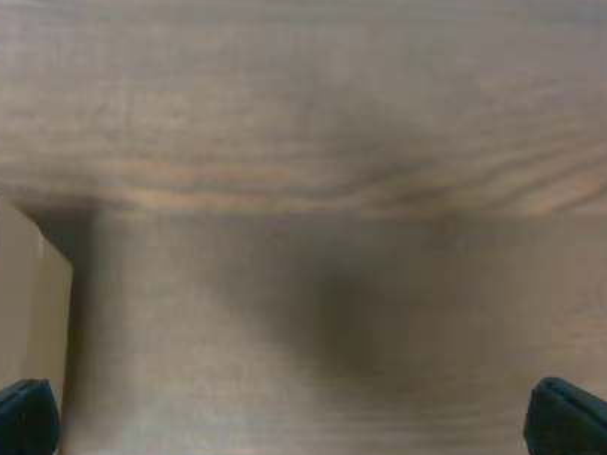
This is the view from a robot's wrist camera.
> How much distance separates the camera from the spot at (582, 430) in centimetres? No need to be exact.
8
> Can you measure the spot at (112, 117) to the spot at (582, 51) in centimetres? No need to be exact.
40
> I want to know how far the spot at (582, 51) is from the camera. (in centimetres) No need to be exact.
43
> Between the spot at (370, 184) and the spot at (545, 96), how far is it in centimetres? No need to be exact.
17
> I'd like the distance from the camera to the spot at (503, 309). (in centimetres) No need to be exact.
32
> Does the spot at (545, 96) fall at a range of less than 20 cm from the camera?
No
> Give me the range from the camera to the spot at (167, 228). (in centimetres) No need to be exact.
33
